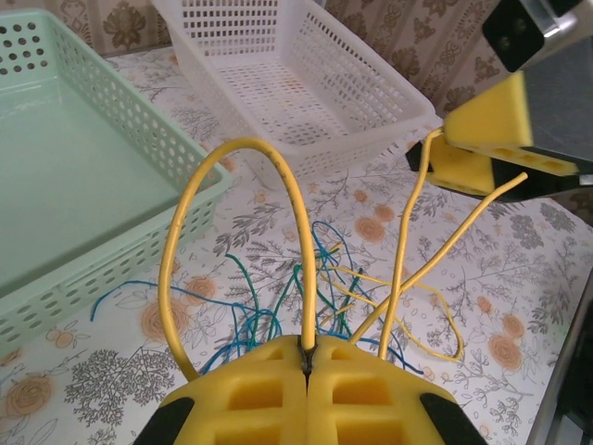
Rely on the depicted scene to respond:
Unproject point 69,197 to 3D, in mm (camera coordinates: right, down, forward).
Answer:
(-237, -27, 369)

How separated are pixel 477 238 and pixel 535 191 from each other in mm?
291

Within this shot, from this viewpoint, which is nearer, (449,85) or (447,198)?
(447,198)

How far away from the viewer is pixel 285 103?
569mm

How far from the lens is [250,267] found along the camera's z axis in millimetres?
378

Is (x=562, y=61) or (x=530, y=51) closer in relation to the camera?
(x=562, y=61)

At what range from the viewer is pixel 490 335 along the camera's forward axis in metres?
0.41

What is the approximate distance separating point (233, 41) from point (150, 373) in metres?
0.51

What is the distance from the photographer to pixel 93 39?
0.53 meters

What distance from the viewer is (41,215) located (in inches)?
13.72

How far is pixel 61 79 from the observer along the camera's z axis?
46.1 cm

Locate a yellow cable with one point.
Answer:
(298, 222)

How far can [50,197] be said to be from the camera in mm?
363

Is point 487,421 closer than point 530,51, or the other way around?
point 530,51

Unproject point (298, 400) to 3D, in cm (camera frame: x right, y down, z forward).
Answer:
(0.0, 3.1, 6.3)

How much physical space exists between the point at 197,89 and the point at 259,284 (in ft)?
1.00

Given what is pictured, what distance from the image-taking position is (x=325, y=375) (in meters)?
0.07

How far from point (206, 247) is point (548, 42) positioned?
325mm
